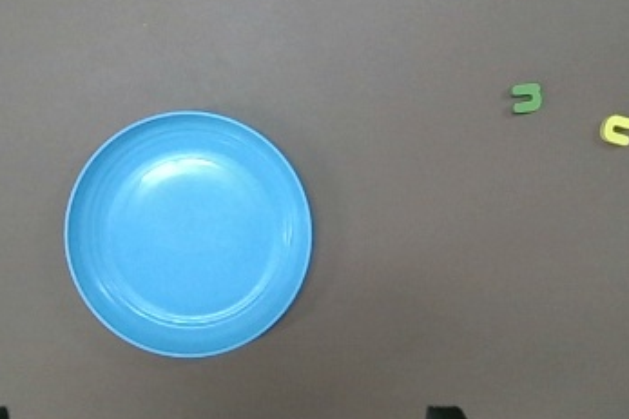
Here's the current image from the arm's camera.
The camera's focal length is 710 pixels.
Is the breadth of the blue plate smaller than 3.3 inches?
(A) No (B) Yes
A
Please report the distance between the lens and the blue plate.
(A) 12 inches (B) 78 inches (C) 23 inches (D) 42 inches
C
